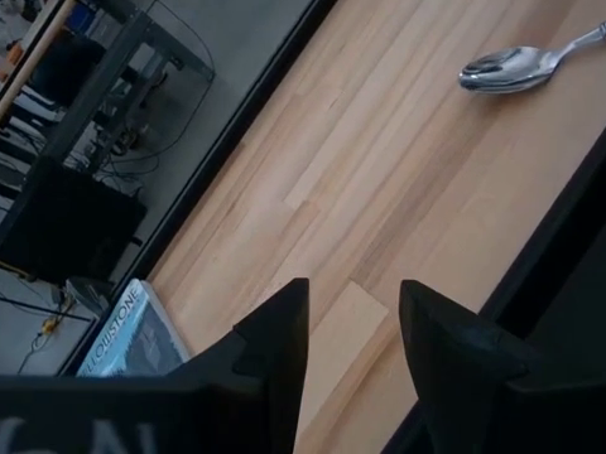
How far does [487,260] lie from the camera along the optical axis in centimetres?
24.6

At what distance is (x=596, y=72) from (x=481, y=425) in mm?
276

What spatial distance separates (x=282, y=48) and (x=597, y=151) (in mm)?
368

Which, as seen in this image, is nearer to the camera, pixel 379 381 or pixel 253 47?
pixel 379 381

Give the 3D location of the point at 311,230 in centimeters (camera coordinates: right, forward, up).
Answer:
(0.7, 35.5, -0.3)

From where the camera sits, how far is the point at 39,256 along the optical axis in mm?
2167

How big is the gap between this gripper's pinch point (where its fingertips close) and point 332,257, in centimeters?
21.9

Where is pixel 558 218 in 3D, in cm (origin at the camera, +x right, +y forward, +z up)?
(13.6, 21.0, 0.4)

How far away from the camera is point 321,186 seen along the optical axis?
1.209ft

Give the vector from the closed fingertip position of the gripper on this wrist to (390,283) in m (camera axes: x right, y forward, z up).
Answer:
(0.046, 0.175, -0.019)

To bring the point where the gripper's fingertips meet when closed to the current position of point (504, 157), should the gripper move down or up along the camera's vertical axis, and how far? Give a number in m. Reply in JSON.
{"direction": "up", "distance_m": 0.067}

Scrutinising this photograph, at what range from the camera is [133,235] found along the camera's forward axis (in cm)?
250.4

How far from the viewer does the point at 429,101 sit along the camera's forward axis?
12.90 inches

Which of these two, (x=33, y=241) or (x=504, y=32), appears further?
(x=33, y=241)

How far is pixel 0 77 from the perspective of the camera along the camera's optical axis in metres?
2.36

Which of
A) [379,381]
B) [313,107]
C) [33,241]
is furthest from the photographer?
[33,241]

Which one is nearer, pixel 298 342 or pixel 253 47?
pixel 298 342

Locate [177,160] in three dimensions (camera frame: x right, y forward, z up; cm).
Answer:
(-78.2, 259.4, 41.4)

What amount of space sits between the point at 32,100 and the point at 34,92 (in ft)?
0.22

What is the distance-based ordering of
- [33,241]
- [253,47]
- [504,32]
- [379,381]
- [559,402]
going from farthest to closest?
1. [253,47]
2. [33,241]
3. [504,32]
4. [379,381]
5. [559,402]

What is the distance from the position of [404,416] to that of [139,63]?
319.7 centimetres

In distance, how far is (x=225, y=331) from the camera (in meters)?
0.37

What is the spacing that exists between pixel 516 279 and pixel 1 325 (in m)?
4.17

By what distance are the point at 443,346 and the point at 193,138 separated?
104.55 inches

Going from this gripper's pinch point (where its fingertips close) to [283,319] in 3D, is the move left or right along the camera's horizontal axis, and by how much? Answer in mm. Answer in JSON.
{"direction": "left", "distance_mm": 19}

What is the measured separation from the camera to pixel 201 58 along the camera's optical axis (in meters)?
2.98

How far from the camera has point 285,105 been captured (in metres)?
0.46
